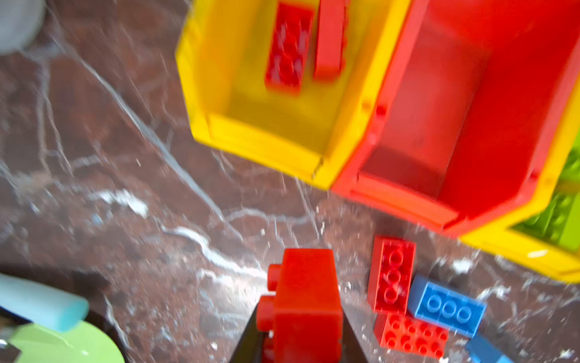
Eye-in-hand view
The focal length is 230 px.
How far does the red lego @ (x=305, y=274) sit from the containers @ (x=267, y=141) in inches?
4.8
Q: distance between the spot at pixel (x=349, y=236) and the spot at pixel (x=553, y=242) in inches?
7.1
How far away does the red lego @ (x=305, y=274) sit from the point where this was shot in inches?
2.8
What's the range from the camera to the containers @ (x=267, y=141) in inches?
7.0
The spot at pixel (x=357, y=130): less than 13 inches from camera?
Yes.
